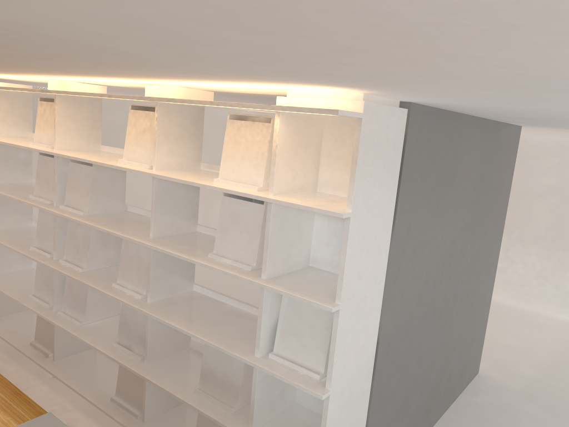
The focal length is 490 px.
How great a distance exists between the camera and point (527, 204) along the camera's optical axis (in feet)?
16.8

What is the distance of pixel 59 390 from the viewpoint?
2977 millimetres

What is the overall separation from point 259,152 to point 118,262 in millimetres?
1447

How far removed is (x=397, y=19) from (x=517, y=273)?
211 inches

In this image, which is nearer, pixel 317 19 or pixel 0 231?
pixel 317 19

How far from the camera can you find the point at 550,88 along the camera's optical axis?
1020mm

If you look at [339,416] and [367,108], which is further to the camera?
[339,416]

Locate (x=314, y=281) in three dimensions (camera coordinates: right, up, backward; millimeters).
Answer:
(120, -268, -1954)

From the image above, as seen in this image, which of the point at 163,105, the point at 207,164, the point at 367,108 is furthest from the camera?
the point at 207,164

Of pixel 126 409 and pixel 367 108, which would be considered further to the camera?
pixel 126 409

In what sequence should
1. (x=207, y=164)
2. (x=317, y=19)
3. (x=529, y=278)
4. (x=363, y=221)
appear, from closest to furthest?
1. (x=317, y=19)
2. (x=363, y=221)
3. (x=207, y=164)
4. (x=529, y=278)

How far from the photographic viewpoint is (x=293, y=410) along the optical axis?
2.22 meters

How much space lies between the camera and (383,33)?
61 cm

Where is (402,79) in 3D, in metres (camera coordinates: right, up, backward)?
(0.26, 0.30, -1.10)

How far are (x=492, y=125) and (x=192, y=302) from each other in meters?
1.92

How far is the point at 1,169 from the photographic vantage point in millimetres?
3451

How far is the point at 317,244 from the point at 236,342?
0.54m

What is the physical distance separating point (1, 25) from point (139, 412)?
2268 millimetres

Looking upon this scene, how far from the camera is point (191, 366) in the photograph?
8.24ft

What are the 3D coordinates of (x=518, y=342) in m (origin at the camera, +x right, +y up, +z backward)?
(2.06, -1.13, -4.33)

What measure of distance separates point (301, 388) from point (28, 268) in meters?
2.79

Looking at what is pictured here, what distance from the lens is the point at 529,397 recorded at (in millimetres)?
3404

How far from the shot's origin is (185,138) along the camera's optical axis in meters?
2.43
